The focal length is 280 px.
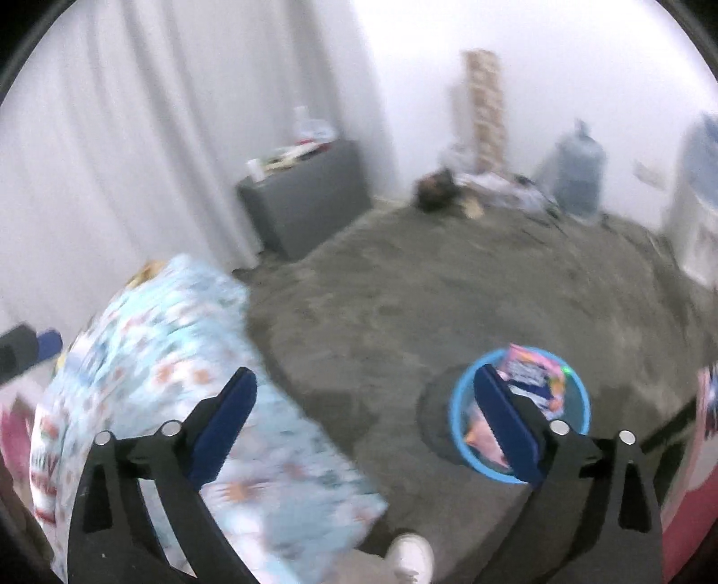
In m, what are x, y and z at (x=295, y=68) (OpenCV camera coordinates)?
(-0.370, -1.170, 1.041)

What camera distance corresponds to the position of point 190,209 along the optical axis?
94.7 centimetres

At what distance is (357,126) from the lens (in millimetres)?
1238

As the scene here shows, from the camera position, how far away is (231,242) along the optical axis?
1172 millimetres

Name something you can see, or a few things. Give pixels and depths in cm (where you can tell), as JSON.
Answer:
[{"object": "basket", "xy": [579, 398], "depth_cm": 34.9}, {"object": "grey cabinet", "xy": [305, 198], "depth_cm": 111.1}, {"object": "snack bag", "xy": [532, 373], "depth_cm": 40.9}, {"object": "shoe", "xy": [411, 557]}, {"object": "pale blue floral cover", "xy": [171, 360], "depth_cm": 24.1}]

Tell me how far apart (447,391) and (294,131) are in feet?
4.424

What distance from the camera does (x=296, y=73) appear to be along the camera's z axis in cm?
106.5

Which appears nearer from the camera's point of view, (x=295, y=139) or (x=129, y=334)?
(x=129, y=334)

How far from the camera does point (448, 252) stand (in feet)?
3.357

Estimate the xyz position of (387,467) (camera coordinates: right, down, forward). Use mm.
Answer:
(45, 385, 544)

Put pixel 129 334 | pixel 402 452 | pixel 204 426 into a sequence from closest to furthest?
pixel 204 426, pixel 129 334, pixel 402 452

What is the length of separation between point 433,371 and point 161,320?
0.618m

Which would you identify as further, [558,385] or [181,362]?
[558,385]

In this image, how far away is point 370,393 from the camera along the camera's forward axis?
2.276 feet

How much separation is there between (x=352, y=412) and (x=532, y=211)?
113.5 centimetres

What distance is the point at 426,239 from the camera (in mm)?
1120

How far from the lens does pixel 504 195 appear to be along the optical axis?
1.118m

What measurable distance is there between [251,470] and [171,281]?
36.2cm
